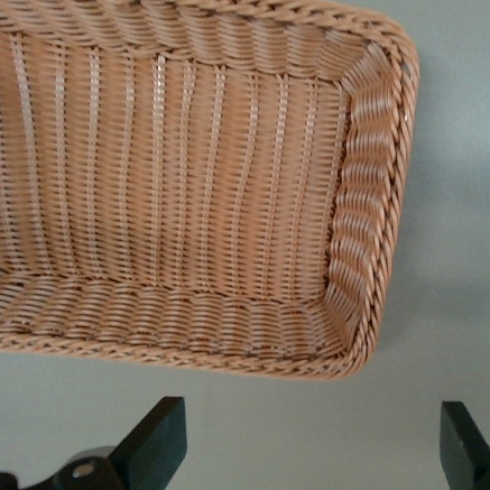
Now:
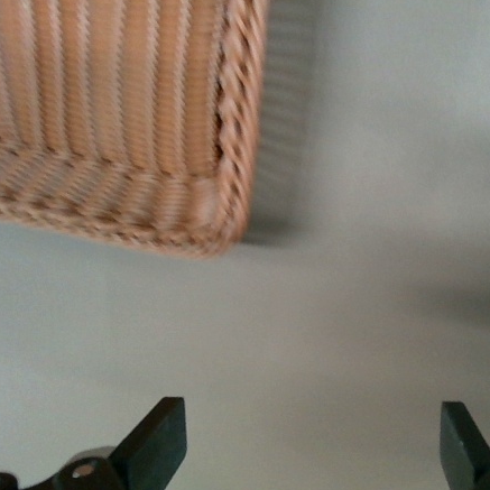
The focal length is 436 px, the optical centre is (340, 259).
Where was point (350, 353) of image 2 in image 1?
[429, 432]
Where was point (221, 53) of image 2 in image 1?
[333, 206]
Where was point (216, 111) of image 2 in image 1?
[327, 250]
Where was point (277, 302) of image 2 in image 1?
[368, 397]
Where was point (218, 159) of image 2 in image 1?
[325, 288]
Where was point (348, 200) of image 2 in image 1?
[430, 309]
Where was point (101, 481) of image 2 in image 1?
on the gripper
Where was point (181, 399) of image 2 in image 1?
on the gripper
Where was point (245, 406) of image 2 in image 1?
out of view
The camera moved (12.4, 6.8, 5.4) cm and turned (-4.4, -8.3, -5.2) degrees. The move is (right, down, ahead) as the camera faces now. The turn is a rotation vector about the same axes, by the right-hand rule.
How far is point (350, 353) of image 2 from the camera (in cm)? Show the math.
Match in image 1: (429, 432)
Lens distortion: small
With the camera's turn undone = (429, 432) rotated by (4.4, 8.3, 5.2) degrees = (479, 410)
Parallax in x = 479 − 350 = 129 px
Pixels from centre = 479 − 340 = 139 px
Depth = (focal length × move right − pixels from centre × move ahead) / parallax = (436 × 12.4 − 139 × 5.4) / 129 = (5406.4 − 750.6) / 129 = 4655.8 / 129 = 36.1 cm
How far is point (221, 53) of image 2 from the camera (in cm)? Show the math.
Match in image 1: (333, 206)
Lens distortion: small
With the camera's turn undone = (333, 206) rotated by (4.4, 8.3, 5.2) degrees = (403, 173)
Parallax in x = 403 − 221 = 182 px
Pixels from centre = 403 − 340 = 63 px
Depth = (focal length × move right − pixels from centre × move ahead) / parallax = (436 × 12.4 − 63 × 5.4) / 182 = (5406.4 − 340.2) / 182 = 5066.2 / 182 = 27.8 cm
